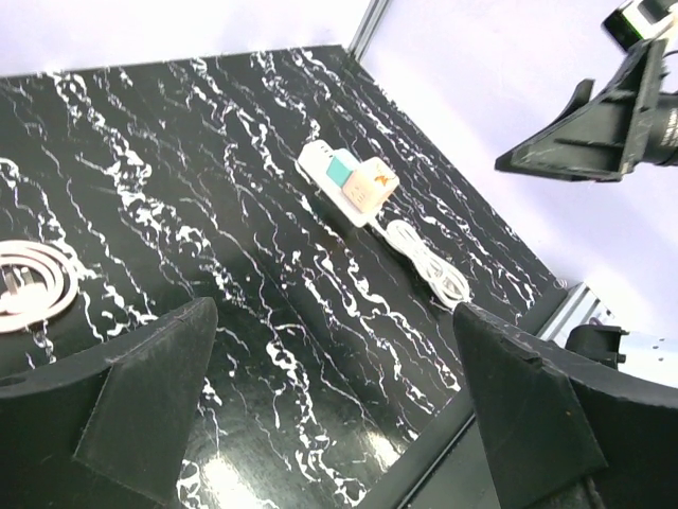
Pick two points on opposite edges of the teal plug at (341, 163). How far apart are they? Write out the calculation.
Actual size ≈ 4.9 cm
Edge pixels: (331, 178), (350, 152)
Apparent size = √((350 - 331)² + (178 - 152)²) = 32 px
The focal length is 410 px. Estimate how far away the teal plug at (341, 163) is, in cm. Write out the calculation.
Distance from the camera = focal length · actual size / apparent size = 410 · 4.9 / 32 = 62.8 cm
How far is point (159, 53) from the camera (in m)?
0.679
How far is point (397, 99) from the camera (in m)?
0.924
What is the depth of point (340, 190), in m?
0.652
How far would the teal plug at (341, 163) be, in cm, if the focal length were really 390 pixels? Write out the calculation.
Distance from the camera = focal length · actual size / apparent size = 390 · 4.9 / 32 = 59.7 cm
